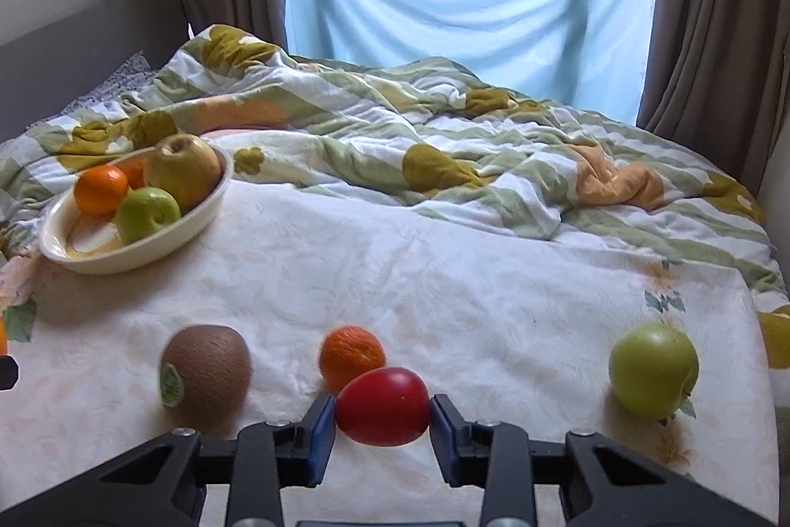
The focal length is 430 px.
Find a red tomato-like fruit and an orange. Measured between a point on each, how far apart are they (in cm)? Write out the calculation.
Red tomato-like fruit: at (381, 409), depth: about 12.9 cm
Orange: at (352, 351), depth: about 21.8 cm
Gap in the image plane: about 1.6 cm
Depth gap = 21.8 - 12.9 = 8.9 cm
Straight-line distance = sqrt(gap in the image plane^2 + depth gap^2) = sqrt(1.6^2 + 8.9^2) = 9.0 cm
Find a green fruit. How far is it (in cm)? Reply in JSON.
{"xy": [653, 365], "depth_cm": 19.2}
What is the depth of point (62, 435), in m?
0.204
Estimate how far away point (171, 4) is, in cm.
125.6
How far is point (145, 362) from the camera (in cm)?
24.7
